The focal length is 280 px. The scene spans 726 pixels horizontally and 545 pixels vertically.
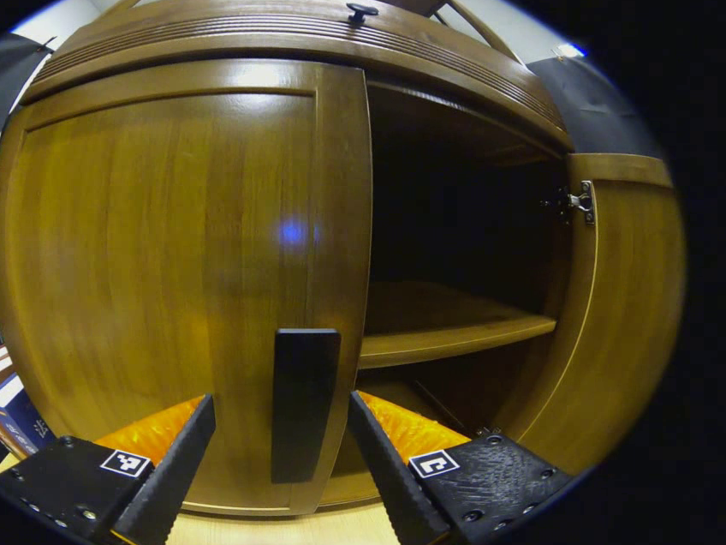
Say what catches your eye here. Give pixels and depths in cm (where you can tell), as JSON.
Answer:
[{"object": "flat dark rectangular handle", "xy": [306, 404]}, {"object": "wooden shelf", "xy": [456, 332], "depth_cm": 23.3}, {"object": "double-door shoe cabinet", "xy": [293, 35]}, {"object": "metal hinge", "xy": [579, 199]}]

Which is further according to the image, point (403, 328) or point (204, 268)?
point (403, 328)

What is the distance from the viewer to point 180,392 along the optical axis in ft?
0.442

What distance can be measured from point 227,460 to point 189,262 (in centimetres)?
19.3

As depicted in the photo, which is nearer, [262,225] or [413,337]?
[262,225]

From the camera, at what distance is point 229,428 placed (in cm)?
15.2

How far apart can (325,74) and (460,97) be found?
0.114 metres

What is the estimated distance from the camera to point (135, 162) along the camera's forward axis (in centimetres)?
9.9

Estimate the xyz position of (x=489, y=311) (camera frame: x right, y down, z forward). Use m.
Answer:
(0.154, 0.050, 0.302)

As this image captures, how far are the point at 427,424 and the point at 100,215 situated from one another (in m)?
0.208

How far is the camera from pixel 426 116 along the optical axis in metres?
0.203

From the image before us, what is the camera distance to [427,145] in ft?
0.958

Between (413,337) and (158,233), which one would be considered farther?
(413,337)

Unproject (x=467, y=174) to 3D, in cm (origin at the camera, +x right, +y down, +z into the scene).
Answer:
(17.9, -17.5, 39.8)

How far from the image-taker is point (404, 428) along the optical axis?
0.330 feet

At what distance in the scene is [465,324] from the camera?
25.5 centimetres

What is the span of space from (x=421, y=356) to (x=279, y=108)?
0.206m

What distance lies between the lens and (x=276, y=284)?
0.469 ft
